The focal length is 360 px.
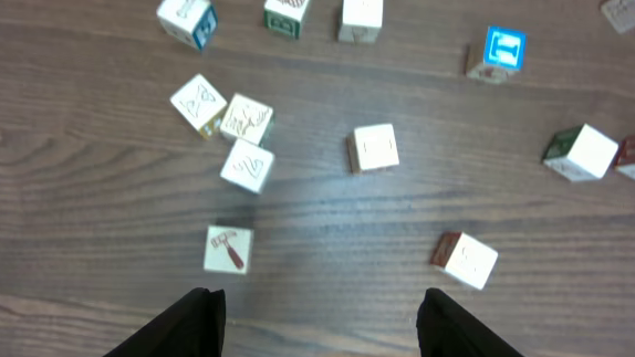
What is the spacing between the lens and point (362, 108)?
0.298 meters

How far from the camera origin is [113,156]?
10.89 inches

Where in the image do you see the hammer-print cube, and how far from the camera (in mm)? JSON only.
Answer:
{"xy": [227, 249], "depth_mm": 247}

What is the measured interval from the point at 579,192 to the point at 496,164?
75mm

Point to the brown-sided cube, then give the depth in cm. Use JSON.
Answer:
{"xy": [465, 258], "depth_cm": 26.0}

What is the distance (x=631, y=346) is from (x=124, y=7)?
0.497 metres

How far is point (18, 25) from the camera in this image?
0.929 ft

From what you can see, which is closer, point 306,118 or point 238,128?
point 238,128

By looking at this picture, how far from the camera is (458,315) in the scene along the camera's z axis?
7.5 centimetres

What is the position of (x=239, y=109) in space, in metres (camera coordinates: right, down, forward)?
(-0.056, -0.049, 0.258)

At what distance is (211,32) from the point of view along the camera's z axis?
0.293m

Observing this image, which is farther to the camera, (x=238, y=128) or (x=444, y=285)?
(x=444, y=285)

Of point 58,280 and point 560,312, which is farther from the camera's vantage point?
point 560,312

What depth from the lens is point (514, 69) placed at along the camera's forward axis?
0.280 m

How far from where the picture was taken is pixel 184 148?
0.282 meters

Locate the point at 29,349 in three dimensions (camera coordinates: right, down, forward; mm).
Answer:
(-212, 126, 255)

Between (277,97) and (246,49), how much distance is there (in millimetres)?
49

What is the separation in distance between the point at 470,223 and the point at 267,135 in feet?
0.585

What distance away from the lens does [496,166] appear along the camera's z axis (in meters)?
0.301
